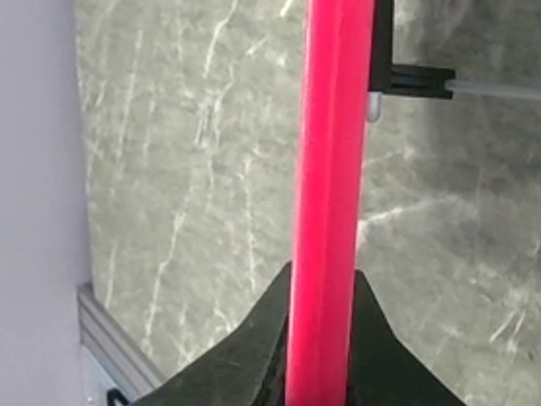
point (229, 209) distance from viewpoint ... 54.1 cm
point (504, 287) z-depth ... 34.3 cm
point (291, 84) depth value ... 44.4 cm
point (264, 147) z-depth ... 48.5 cm
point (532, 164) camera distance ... 31.4 cm
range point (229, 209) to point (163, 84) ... 11.3 cm
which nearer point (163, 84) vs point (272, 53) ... Point (272, 53)
